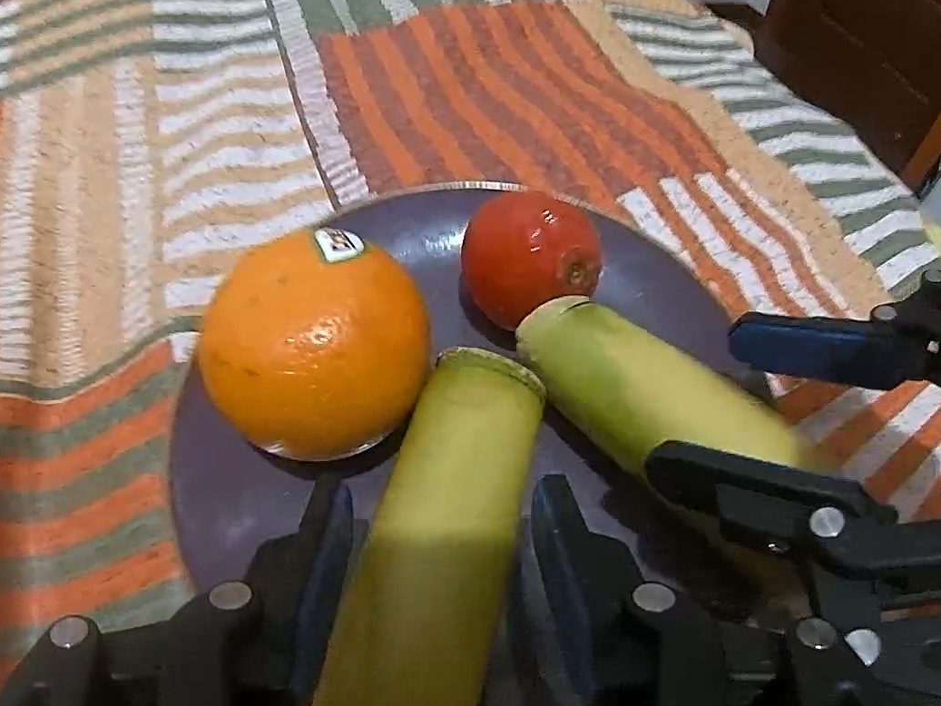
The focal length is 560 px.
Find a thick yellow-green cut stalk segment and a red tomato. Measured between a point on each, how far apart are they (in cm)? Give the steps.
Thick yellow-green cut stalk segment: pixel (421, 605), depth ≈ 11.1 cm
Red tomato: pixel (532, 249), depth ≈ 16.4 cm
Offset across the image ≈ 9.1 cm
Depth offset = 16.4 − 11.1 = 5.3 cm
Total distance = √(offset across the image² + depth offset²) = √(9.1² + 5.3²) = 10.5 cm
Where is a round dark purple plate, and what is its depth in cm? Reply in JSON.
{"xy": [234, 495], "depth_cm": 15.5}
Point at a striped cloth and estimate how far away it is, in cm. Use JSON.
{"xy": [234, 61], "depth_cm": 27.4}
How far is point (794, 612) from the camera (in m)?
0.133
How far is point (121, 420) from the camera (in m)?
0.174
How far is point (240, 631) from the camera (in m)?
0.070
